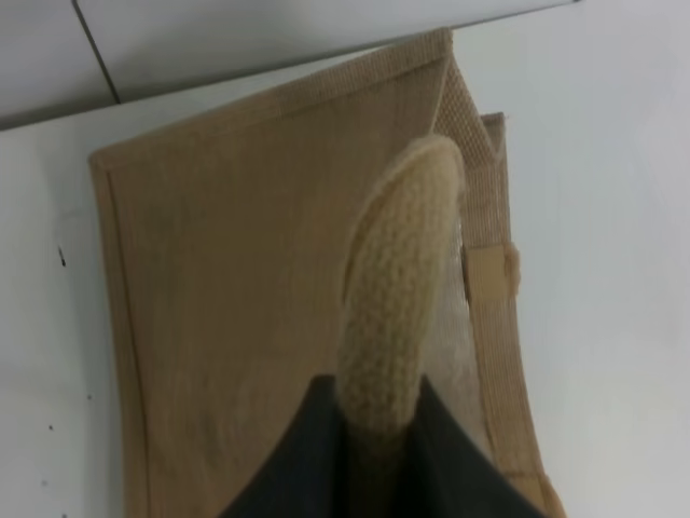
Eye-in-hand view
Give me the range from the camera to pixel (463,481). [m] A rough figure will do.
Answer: Maybe 0.09 m.
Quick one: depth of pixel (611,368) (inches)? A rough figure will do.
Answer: It's 14 in away.
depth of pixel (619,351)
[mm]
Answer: The camera is 371 mm from pixel (619,351).
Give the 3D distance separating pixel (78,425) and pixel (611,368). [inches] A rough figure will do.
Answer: Close to 12 in.
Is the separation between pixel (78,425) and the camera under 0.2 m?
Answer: no
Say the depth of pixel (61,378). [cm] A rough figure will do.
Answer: Close to 36 cm.
